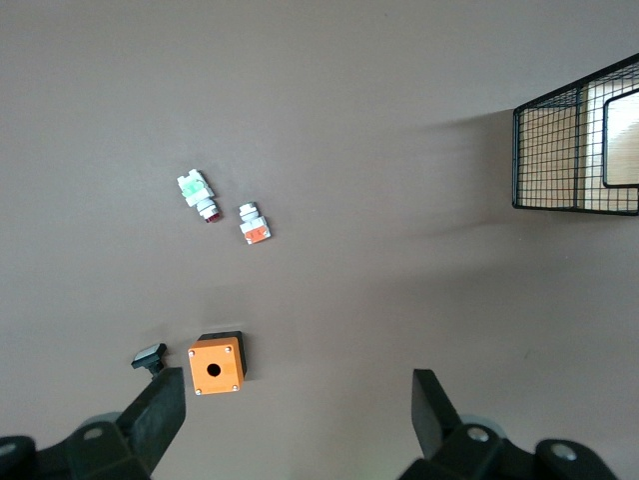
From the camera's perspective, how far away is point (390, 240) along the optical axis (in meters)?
0.636

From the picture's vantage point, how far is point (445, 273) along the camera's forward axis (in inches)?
25.33

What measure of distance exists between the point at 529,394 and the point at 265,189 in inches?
22.68

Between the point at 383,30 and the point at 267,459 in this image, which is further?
the point at 267,459

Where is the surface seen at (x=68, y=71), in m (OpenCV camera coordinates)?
(-0.400, -0.271, 0.603)

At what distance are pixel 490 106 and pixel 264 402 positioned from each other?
0.620 meters

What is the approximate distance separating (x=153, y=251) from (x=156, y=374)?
207mm

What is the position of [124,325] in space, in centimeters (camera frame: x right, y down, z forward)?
(-33.9, 13.9, 65.8)

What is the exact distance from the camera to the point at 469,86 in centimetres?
60.4

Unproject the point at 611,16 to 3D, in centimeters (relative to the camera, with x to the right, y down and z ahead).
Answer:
(44.1, -34.8, 58.9)

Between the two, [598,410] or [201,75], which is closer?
[201,75]

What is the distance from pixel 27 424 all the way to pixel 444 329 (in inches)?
29.58

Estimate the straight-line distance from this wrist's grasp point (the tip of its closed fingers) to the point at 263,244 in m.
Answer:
0.486

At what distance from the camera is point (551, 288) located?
0.645 m

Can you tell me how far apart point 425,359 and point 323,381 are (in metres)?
0.179

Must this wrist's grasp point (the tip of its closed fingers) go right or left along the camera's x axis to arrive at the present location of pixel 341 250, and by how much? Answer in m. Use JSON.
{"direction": "right", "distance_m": 0.042}

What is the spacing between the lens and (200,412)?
679 millimetres

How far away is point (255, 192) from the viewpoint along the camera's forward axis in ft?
2.057

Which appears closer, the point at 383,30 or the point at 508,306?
the point at 383,30

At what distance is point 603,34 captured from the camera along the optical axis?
0.592 metres

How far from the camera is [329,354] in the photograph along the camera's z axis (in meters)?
0.662

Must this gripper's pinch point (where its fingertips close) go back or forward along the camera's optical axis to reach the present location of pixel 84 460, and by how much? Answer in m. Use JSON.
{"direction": "back", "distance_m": 0.068}

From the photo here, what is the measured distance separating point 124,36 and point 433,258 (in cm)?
60.3

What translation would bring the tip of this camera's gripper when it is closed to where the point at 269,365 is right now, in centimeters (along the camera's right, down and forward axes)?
(-8.2, 14.6, 50.2)

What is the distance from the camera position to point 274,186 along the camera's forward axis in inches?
24.63
